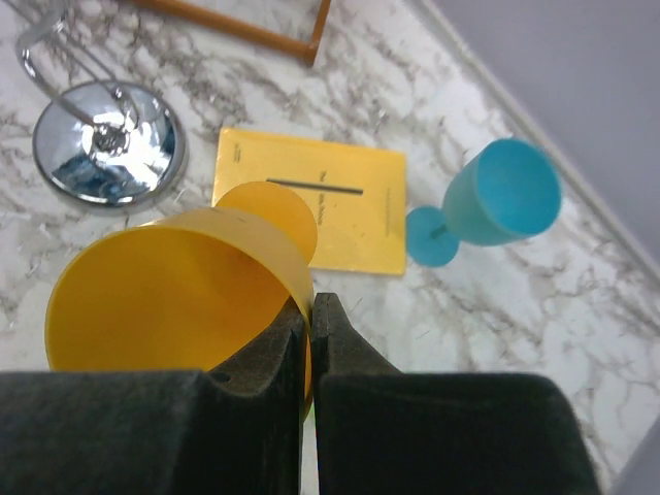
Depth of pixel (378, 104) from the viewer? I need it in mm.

I'd say 511mm.

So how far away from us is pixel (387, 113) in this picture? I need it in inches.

Close to 20.1in.

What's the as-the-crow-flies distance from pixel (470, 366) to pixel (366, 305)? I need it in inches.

Roughly 5.5in.

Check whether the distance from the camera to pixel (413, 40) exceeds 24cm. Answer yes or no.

Yes.

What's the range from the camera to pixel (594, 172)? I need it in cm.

The camera is 54.4cm from pixel (594, 172).

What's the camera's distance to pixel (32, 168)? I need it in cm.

Maybe 40.8cm.

